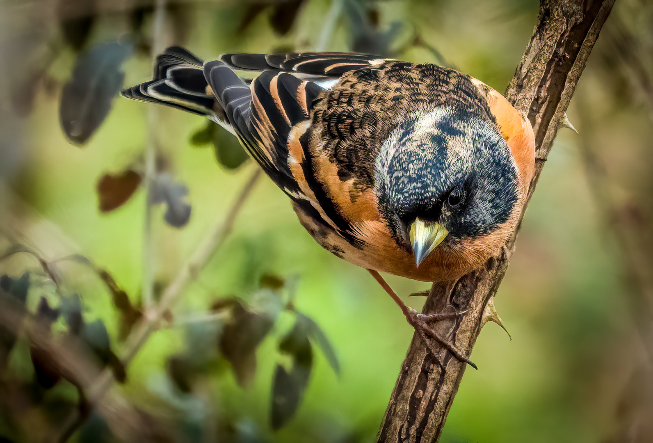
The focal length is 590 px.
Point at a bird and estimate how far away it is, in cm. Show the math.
Position in the image: (370, 154)
Endpoints: (158, 59), (517, 216)
Apparent size = sqrt((517 - 158)^2 + (216 - 59)^2) = 392 px
Physical size: about 7.0 cm
Distance = focal length * physical size / apparent size = 590 * 7.0 / 392 = 10.5 cm
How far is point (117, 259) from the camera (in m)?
0.136
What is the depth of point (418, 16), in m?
0.130
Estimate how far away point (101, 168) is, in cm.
13.4
